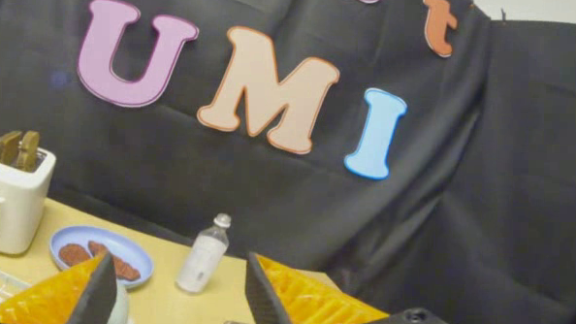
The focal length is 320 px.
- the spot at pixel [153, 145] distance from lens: 0.823 m
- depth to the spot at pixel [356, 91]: 1.013 m
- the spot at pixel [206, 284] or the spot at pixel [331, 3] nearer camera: The spot at pixel [206, 284]
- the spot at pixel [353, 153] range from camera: 1.022 m
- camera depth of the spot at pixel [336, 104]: 0.991 m
